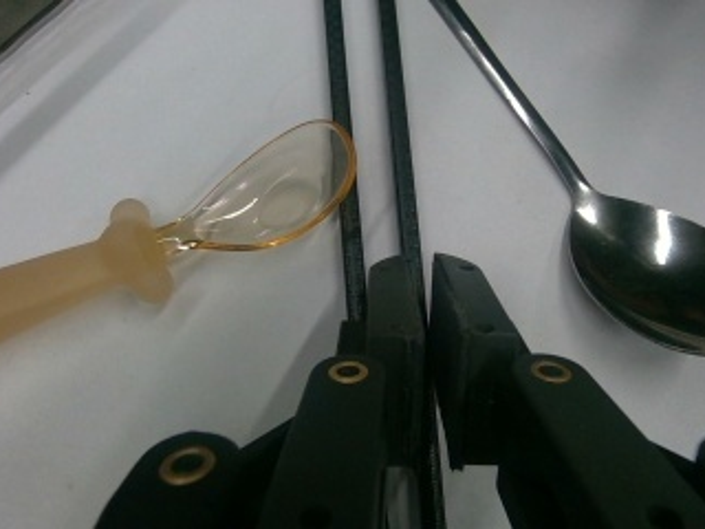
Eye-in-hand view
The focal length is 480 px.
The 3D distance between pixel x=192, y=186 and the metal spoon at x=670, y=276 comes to 11.8 cm.
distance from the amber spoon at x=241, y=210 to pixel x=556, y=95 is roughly 9.8 cm
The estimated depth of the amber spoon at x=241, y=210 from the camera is 12.1 cm.
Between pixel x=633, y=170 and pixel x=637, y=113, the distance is 2.1 cm.
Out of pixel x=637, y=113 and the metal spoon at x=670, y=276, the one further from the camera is pixel x=637, y=113.
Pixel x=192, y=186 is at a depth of 12.8 cm.
